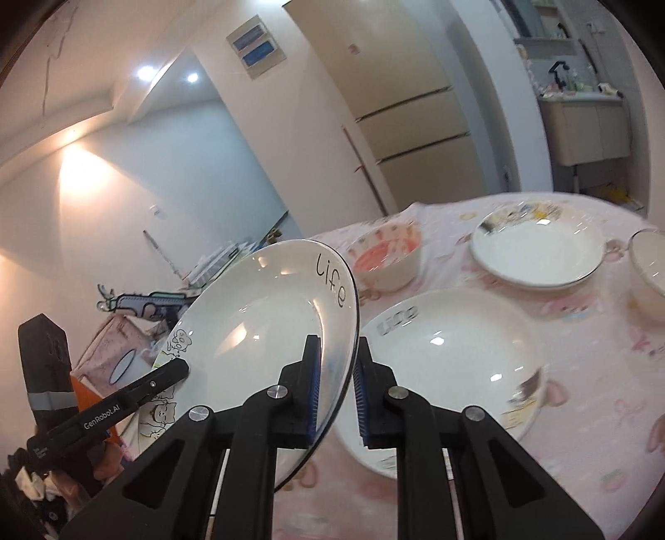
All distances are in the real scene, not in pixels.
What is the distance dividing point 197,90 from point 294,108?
2.08 m

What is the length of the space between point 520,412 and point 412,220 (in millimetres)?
417

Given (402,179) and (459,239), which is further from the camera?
(402,179)

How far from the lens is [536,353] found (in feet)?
0.51

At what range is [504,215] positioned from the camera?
12.93 inches

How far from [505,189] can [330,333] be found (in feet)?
6.10

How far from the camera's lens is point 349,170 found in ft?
5.66

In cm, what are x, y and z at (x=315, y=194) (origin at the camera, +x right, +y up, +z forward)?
(-12.0, 64.9, 193.2)

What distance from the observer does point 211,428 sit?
0.201 feet

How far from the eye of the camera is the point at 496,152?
1.28 meters

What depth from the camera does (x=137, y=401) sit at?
12.4 centimetres

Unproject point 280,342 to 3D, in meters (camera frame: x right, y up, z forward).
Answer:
(-0.035, -0.045, 0.170)

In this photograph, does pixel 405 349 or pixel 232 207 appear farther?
pixel 232 207

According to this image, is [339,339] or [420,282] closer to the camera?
[339,339]

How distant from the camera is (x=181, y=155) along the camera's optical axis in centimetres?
245.6

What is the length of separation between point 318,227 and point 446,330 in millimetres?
1941

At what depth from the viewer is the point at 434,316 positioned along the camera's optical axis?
267 millimetres
